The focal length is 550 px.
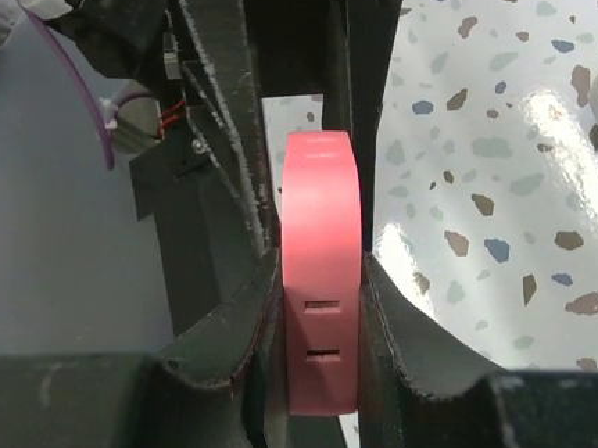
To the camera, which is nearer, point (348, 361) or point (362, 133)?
point (348, 361)

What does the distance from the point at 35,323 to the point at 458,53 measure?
0.435 meters

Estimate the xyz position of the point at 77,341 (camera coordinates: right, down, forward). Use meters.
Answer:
(-0.189, 0.100, 0.481)

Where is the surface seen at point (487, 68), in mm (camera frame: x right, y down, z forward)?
(135, -111, 379)

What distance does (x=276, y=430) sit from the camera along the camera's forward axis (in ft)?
0.322

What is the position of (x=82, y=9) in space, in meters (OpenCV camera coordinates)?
(-0.146, -0.146, 0.369)

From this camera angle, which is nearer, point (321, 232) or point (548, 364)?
point (321, 232)

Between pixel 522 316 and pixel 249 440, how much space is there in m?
0.290

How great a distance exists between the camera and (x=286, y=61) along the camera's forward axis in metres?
0.193

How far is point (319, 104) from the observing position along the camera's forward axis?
0.441 metres

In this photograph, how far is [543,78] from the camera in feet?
1.173

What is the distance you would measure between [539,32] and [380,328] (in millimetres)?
351

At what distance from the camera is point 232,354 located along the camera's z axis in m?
0.082

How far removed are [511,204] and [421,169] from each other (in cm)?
6.8

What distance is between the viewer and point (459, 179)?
1.198 ft

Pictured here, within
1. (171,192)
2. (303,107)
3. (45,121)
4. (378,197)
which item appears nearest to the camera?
(378,197)

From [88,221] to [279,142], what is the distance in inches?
8.10

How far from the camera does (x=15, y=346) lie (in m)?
0.516

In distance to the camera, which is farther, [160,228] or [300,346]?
[160,228]

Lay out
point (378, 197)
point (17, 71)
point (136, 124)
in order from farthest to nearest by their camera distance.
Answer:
point (17, 71)
point (136, 124)
point (378, 197)

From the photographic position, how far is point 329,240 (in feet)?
0.361

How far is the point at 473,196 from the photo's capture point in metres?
0.357

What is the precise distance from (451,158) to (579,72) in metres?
0.100
